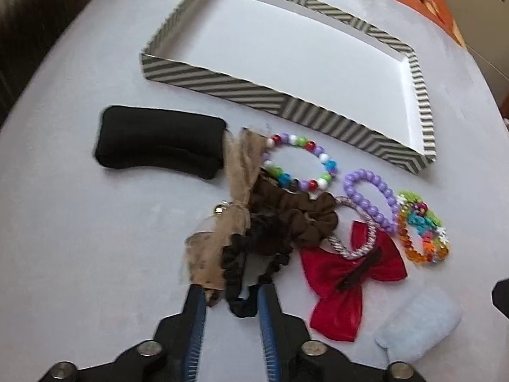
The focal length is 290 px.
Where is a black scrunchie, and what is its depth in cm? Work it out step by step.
Location: (268, 228)
Edge pixels: (227, 300), (279, 218)
Span in the image = √((279 − 227)² + (300 − 218)²) = 97 px
Physical span ≈ 6.8 cm
Depth = focal length × physical span / span in the image = 290 × 6.8 / 97 = 20.3 cm
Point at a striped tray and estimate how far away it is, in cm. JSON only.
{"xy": [160, 68], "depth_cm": 25.5}
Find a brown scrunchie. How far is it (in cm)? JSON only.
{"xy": [313, 220], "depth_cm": 21.8}
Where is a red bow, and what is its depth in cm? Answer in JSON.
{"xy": [331, 275], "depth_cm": 21.3}
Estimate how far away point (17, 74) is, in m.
0.328
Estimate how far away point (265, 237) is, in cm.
20.2
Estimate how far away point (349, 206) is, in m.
0.255
